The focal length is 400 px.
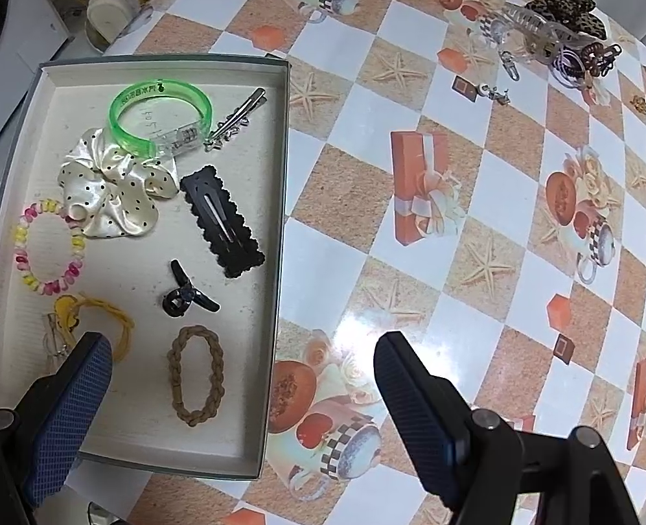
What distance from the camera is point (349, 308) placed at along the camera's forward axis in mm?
278

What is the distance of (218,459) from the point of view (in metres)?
0.240

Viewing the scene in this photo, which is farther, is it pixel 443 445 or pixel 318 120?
pixel 318 120

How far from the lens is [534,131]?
1.096 ft

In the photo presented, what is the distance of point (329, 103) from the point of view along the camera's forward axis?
30.5 centimetres

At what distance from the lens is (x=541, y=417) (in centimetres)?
28.6

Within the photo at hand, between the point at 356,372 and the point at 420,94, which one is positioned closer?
the point at 356,372

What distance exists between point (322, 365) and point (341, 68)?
240mm

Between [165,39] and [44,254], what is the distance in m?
0.212

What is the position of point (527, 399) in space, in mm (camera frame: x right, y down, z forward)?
(173, 113, 286)

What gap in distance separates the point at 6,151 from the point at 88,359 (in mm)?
1057

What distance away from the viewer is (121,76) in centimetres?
26.6

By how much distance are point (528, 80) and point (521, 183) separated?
127mm

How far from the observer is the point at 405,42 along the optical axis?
330mm

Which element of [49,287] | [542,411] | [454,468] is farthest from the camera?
[542,411]

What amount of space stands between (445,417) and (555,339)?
0.278 meters

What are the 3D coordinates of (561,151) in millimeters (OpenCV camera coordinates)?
(244, -102, 336)

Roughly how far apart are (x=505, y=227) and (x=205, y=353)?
0.254m

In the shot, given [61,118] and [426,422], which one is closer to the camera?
[426,422]

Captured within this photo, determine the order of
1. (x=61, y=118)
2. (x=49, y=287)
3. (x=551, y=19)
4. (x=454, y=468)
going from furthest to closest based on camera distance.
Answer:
1. (x=551, y=19)
2. (x=61, y=118)
3. (x=49, y=287)
4. (x=454, y=468)

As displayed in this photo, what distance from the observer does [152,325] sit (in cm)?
24.9

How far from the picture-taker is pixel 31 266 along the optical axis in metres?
0.238

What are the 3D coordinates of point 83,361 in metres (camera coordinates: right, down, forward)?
(-0.062, 0.028, 0.089)
